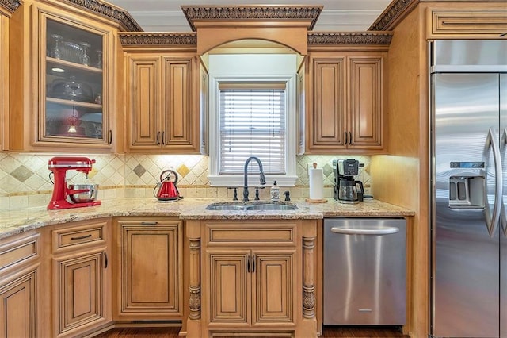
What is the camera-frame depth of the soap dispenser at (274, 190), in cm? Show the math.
Edges: (275, 180), (274, 201)
Actual size across the line of sight ~ 20.8 cm
Size in pixels = sqrt((275 - 274)**2 + (201 - 180)**2) = 21 px
Focal length ~ 260 px
Distance = focal length * actual size / size in pixels = 260 * 20.8 / 21 = 257.5 cm
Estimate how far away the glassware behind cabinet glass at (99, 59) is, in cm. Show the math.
Edges: (99, 50), (99, 68)
Actual size across the line of sight ~ 15.7 cm
Size in pixels = 68 - 50 = 18 px
Distance = focal length * actual size / size in pixels = 260 * 15.7 / 18 = 226.8 cm
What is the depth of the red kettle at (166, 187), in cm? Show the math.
Edges: (168, 169), (168, 201)
Actual size across the line of sight ~ 31.0 cm
Size in pixels = 201 - 169 = 32 px
Distance = focal length * actual size / size in pixels = 260 * 31.0 / 32 = 251.9 cm
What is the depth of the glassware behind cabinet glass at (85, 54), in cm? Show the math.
Edges: (85, 42), (85, 65)
Actual size across the line of sight ~ 19.4 cm
Size in pixels = 65 - 42 = 23 px
Distance = focal length * actual size / size in pixels = 260 * 19.4 / 23 = 219.3 cm
